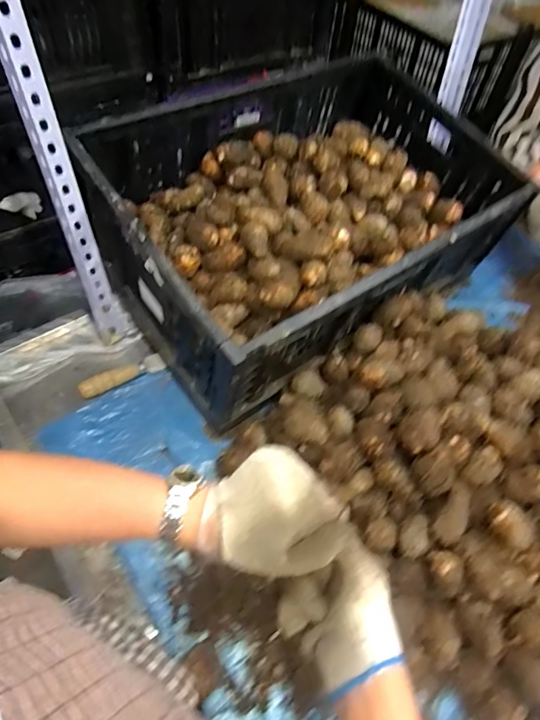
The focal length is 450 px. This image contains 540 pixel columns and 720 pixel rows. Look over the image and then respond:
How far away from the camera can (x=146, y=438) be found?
64.2 centimetres

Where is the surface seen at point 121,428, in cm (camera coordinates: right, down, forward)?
(-21.2, 9.8, 65.3)

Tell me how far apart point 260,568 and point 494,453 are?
1.174 ft

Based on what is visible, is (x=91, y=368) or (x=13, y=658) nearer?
(x=13, y=658)

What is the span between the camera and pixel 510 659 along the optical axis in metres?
0.47

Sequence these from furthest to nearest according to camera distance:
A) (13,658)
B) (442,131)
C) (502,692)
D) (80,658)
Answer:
(442,131) → (502,692) → (80,658) → (13,658)

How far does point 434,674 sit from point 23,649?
430 millimetres

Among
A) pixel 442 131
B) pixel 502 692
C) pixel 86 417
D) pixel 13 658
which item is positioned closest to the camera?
pixel 13 658

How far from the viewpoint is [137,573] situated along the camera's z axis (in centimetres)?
54.2

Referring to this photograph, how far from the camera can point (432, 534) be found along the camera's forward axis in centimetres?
52.2

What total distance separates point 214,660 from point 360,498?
9.56 inches

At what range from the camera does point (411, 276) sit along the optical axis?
652 mm

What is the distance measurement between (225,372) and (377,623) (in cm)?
27.0

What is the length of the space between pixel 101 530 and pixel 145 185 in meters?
0.55

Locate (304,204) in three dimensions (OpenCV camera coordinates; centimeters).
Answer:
(5.6, -24.7, 71.9)

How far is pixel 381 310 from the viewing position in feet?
2.23

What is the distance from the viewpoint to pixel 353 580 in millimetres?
359

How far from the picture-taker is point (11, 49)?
411 millimetres

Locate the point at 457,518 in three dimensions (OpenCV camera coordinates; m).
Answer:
(0.216, 0.183, 0.525)

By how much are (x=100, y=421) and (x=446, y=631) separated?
50.5cm

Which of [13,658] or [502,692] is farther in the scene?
[502,692]

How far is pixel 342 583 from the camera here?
0.36m

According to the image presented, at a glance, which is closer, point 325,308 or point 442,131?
point 325,308
